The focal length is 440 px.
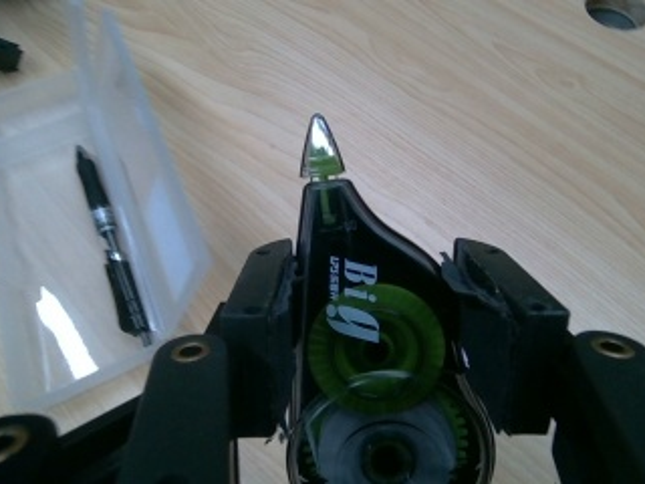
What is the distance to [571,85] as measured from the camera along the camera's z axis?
0.305 m

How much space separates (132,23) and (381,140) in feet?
0.741

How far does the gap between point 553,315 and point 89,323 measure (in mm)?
241

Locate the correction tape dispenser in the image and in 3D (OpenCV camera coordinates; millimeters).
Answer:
(353,303), at (6, 12, 87)

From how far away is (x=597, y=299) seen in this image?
23.6cm

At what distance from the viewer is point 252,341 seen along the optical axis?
71mm

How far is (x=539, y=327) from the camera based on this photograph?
6.7 cm

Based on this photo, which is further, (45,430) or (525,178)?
(525,178)

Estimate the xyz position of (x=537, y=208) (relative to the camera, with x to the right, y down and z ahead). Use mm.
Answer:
(131, -20, 262)

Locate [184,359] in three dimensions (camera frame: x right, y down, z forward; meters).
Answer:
(-0.020, 0.018, 0.066)

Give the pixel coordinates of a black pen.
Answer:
(111, 247)

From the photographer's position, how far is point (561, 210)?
26.1 centimetres

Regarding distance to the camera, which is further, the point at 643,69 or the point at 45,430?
the point at 643,69

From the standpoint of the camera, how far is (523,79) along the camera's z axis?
0.309 m

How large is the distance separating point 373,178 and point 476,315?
0.666 feet

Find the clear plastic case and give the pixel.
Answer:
(39, 130)

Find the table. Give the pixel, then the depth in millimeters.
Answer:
[533, 160], 278 millimeters

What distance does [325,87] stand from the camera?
31.1 cm

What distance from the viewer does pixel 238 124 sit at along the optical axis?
0.299 metres

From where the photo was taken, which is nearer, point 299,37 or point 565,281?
point 565,281

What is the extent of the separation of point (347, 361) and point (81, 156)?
264mm
